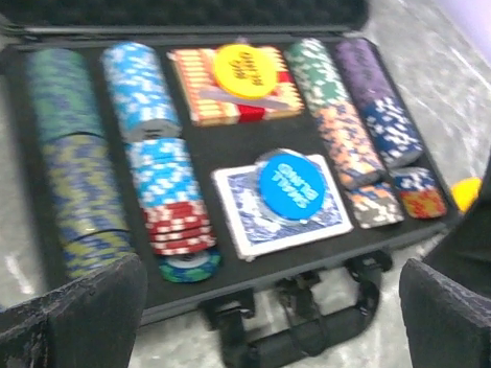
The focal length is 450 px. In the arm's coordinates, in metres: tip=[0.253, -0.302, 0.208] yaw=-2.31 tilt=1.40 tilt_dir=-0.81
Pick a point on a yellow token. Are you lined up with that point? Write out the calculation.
Yellow token: pixel (248, 65)
Spot straight below the gripper: (168, 362)
Error right in the image ≈ 0.017 m
Error up in the image ≈ 0.208 m
Image right, in the arm's axes = (cos(yaw), sin(yaw)) = (cos(-2.31), sin(-2.31)) = (-0.674, -0.739)
Image up, in the arm's axes = (-sin(yaw), cos(yaw)) = (0.739, -0.674)
Move = error right × image right + error up × image up = 0.017 × (-0.674, -0.739) + 0.208 × (0.739, -0.674) = (0.142, -0.153) m
New position = tip + move = (0.253, -0.302) + (0.142, -0.153) = (0.395, -0.455) m
Distance to move = √(0.142² + (-0.153)²) = 0.209 m
Lined up (within 0.02 m)? 0.209 ≥ 0.02, so no
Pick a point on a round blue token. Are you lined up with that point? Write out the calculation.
Round blue token: pixel (290, 182)
Spot straight below the gripper: (168, 362)
Error right in the image ≈ 0.056 m
Error up in the image ≈ 0.114 m
Image right, in the arm's axes = (cos(yaw), sin(yaw)) = (cos(-2.31), sin(-2.31)) = (-0.674, -0.739)
Image up, in the arm's axes = (-sin(yaw), cos(yaw)) = (0.739, -0.674)
Move = error right × image right + error up × image up = 0.056 × (-0.674, -0.739) + 0.114 × (0.739, -0.674) = (0.047, -0.118) m
New position = tip + move = (0.253, -0.302) + (0.047, -0.118) = (0.300, -0.420) m
Distance to move = √(0.047² + (-0.118)²) = 0.127 m
Lined up (within 0.02 m)? 0.127 ≥ 0.02, so no
